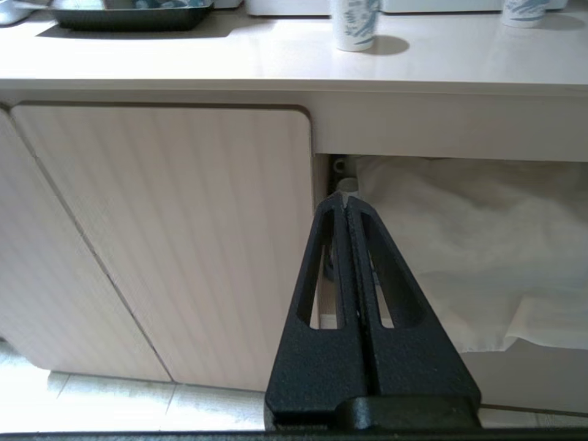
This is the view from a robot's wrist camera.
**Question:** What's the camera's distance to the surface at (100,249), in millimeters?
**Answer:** Somewhere near 734 mm.

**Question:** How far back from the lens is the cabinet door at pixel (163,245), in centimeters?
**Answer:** It's roughly 70.0 cm from the lens.

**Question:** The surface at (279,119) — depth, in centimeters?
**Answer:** 49.9 cm from the camera.

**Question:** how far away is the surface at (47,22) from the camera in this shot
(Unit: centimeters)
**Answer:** Close to 68.1 cm.

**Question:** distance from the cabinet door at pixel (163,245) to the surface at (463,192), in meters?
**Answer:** Looks like 0.565 m.

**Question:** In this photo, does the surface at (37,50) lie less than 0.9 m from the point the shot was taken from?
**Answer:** Yes

